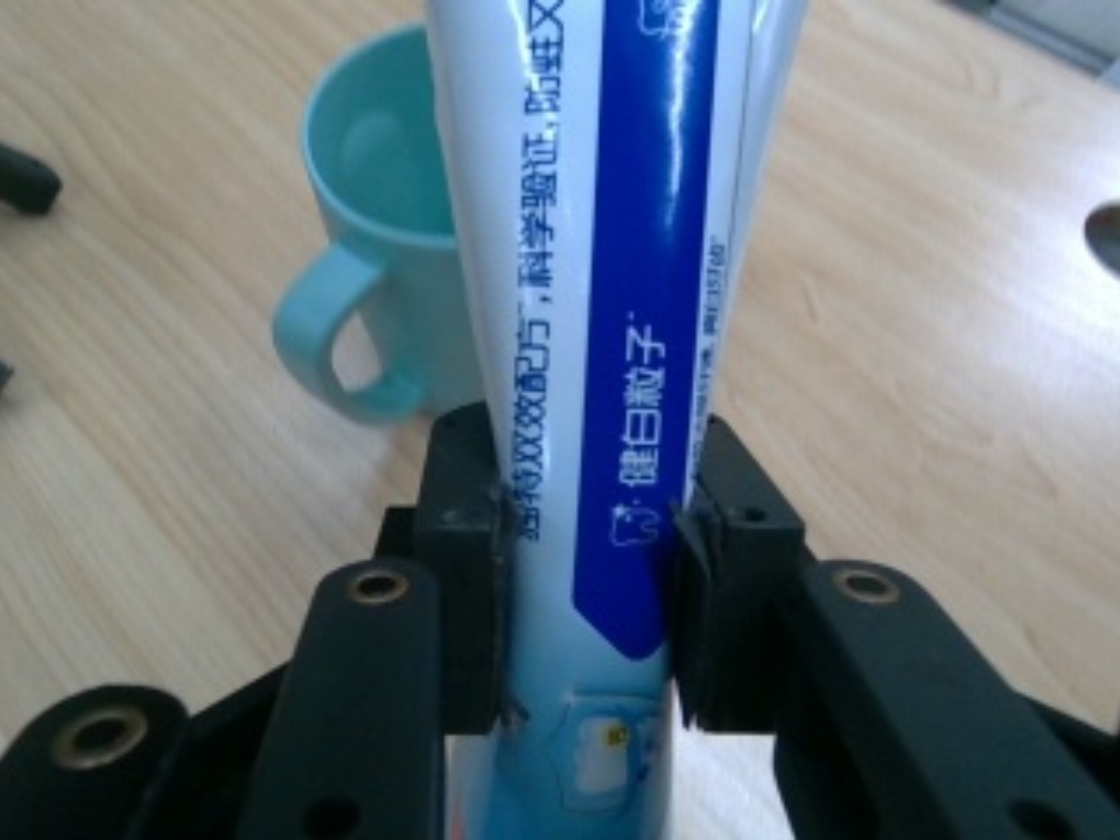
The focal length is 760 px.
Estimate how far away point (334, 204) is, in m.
0.18
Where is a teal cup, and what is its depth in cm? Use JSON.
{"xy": [386, 278], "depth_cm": 18.8}
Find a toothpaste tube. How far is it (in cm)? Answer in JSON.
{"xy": [607, 99], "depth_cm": 7.1}
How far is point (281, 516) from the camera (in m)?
0.25
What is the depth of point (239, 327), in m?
0.29
